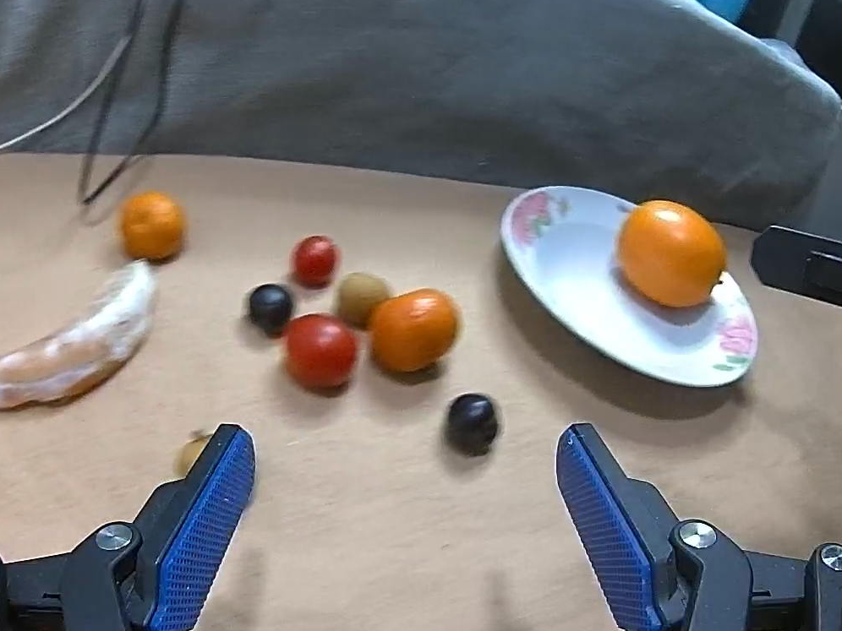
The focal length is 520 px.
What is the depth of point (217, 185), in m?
0.312
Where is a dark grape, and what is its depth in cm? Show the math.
Position in the image: (472, 424)
Edge pixels: (445, 417), (500, 431)
Span in pixels = √((500 − 445)² + (431 − 417)²) = 57 px
Physical span ≈ 2.4 cm
Depth = focal length × physical span / span in pixels = 520 × 2.4 / 57 = 21.9 cm
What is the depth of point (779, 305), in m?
0.362
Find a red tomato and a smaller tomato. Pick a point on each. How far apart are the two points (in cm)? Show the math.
Red tomato: at (319, 350), depth ≈ 20.8 cm
Smaller tomato: at (315, 259), depth ≈ 25.7 cm
Difference across the image ≈ 4.1 cm
Depth difference = 25.7 − 20.8 = 4.9 cm
Distance = √(difference across the image² + depth difference²) = √(4.1² + 4.9²) = 6.4 cm
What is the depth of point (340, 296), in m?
0.245
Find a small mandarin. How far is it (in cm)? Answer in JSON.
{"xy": [152, 225], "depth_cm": 24.0}
